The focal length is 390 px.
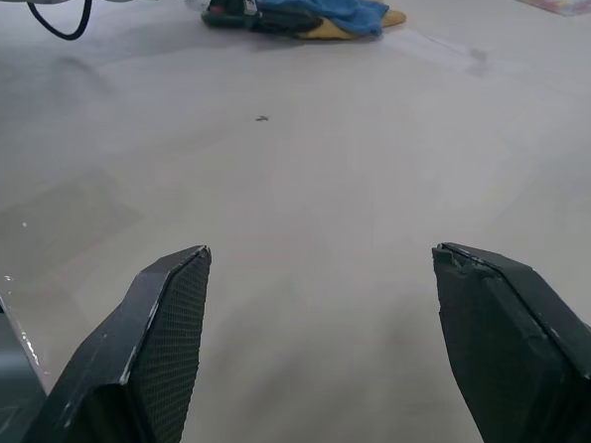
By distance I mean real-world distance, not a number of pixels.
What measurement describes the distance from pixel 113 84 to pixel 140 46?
78mm

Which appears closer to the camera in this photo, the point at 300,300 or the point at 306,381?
the point at 306,381

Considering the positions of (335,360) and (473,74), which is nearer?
(335,360)

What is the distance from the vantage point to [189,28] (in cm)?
38.8

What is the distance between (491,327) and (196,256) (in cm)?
6.4

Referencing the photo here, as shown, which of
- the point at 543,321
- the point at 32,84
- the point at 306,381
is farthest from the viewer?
the point at 32,84

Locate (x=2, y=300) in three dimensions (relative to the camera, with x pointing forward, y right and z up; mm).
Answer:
(160, -124, -34)

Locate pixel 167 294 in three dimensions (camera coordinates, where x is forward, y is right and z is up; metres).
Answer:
(0.072, -0.024, -0.014)

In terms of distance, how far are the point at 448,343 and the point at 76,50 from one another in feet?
1.286

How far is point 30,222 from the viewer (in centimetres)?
19.2

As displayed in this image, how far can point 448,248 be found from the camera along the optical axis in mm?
94

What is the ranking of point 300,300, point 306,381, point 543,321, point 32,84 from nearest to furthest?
point 543,321 → point 306,381 → point 300,300 → point 32,84

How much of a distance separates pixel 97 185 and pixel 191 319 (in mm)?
161

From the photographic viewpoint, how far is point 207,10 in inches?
14.33

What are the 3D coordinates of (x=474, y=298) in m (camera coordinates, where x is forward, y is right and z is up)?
(0.078, 0.036, -0.015)

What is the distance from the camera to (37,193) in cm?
20.8

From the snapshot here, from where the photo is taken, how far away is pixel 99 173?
220 millimetres

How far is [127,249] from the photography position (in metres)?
0.181

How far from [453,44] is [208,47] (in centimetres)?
23.2

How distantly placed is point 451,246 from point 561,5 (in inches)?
19.97

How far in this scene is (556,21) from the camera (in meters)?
0.426

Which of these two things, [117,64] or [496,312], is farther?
[117,64]

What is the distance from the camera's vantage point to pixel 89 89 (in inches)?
11.54
